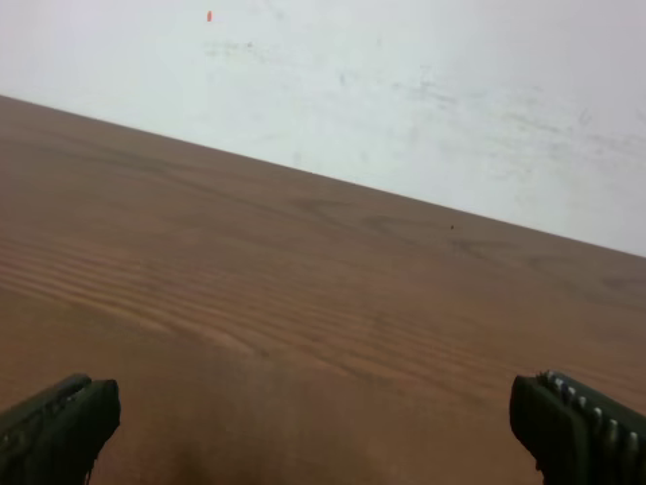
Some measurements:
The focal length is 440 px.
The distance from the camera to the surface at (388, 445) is 276mm.
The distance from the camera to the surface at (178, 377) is 283mm.
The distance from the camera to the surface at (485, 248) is 534mm.
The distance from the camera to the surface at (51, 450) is 72mm.
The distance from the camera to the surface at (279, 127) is 588mm.
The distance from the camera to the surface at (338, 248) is 461mm.
